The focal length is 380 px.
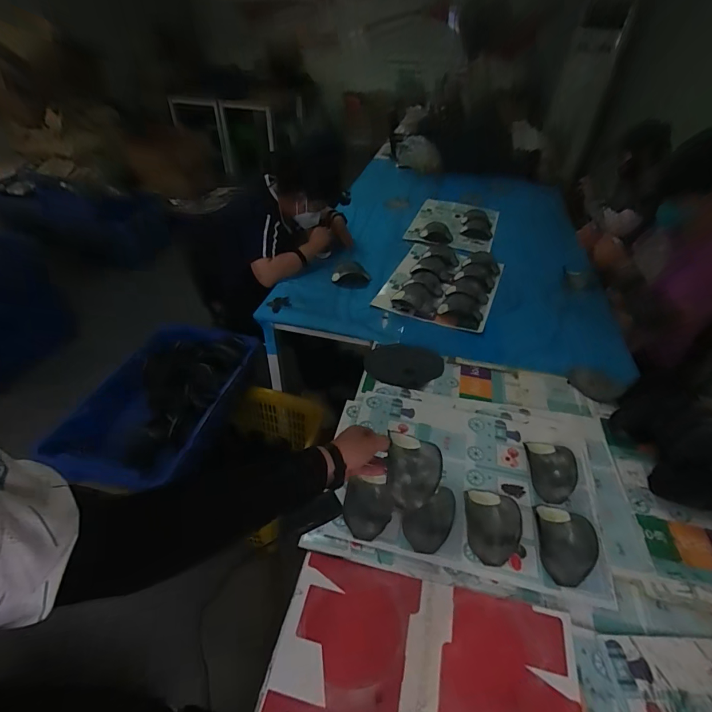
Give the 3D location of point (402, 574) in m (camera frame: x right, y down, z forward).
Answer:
(0.086, 0.403, 0.709)

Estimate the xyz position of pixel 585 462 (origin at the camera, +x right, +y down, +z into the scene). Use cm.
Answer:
(53.8, 24.9, 90.2)

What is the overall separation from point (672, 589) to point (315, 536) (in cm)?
68.2

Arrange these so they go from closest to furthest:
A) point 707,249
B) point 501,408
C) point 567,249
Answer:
point 501,408 → point 707,249 → point 567,249

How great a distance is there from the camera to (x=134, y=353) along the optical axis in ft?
5.020

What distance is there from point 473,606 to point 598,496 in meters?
0.394

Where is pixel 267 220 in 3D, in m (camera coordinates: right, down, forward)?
(-0.356, -0.544, 1.537)

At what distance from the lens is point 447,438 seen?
94.3 centimetres

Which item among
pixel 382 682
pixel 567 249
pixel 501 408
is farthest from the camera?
pixel 567 249

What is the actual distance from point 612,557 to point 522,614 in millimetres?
250

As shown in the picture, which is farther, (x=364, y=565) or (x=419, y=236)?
(x=419, y=236)

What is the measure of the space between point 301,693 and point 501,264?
1577mm

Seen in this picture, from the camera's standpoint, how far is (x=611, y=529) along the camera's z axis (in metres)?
0.801

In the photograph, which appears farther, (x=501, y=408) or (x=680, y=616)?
(x=501, y=408)

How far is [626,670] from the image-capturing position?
0.615m

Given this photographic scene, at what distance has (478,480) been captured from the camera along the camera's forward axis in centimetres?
86.1

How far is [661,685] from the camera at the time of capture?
23.93 inches

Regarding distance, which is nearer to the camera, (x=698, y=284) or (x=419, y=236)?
(x=698, y=284)

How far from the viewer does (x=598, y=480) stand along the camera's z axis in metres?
0.875

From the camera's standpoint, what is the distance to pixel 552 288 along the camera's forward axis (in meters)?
1.623

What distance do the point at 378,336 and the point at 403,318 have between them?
5.55 inches

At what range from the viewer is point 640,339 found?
153.6 centimetres

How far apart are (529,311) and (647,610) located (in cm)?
106.9
